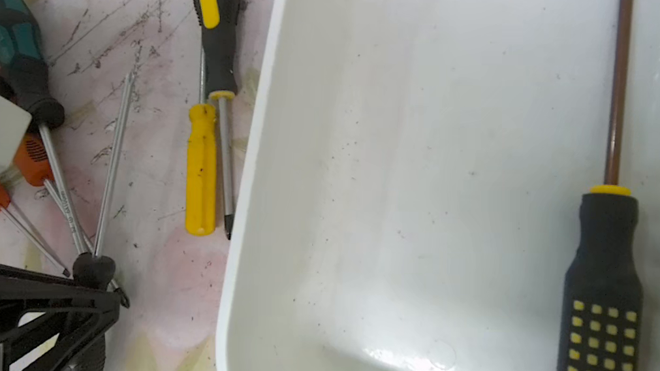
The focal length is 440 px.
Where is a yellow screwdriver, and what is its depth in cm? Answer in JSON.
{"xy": [201, 174], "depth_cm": 24.1}
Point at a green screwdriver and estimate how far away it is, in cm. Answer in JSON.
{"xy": [12, 36], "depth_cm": 28.9}
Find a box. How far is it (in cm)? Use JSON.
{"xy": [445, 186], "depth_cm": 20.8}
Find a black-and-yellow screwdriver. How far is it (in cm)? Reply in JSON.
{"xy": [217, 23], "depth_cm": 24.3}
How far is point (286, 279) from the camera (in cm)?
20.9
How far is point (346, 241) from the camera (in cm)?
22.2
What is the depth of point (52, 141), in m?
0.288
